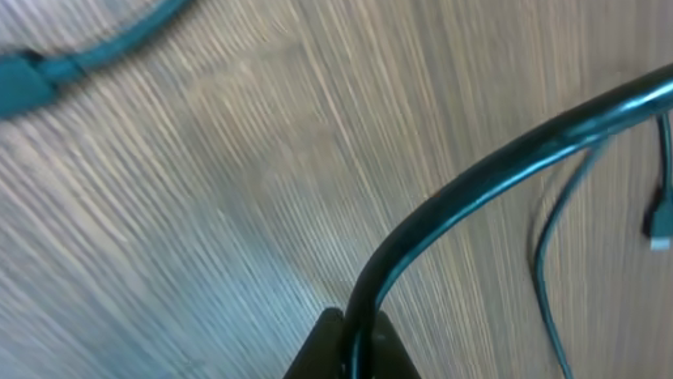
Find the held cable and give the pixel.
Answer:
(579,123)

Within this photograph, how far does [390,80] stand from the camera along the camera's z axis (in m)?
0.171

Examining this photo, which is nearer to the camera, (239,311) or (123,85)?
(123,85)

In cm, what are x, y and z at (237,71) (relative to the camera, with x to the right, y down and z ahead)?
(-3.3, -4.0, 14.4)

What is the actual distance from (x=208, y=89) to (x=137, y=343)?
99 millimetres

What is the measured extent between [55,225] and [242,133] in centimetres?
6.5

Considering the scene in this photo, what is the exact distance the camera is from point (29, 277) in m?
0.139

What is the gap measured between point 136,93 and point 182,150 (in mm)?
23

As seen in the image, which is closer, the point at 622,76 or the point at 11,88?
the point at 11,88

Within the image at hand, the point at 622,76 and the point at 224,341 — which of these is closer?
the point at 224,341

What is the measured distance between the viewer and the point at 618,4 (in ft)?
0.706

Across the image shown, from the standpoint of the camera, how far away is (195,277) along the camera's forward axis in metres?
0.165

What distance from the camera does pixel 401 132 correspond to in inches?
7.21

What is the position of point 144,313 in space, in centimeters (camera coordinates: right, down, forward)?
(-7.1, 4.6, 16.1)

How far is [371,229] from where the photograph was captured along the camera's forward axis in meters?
0.195

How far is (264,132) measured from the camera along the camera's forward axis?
0.512ft

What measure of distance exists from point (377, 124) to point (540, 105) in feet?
0.327

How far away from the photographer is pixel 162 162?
0.474 feet
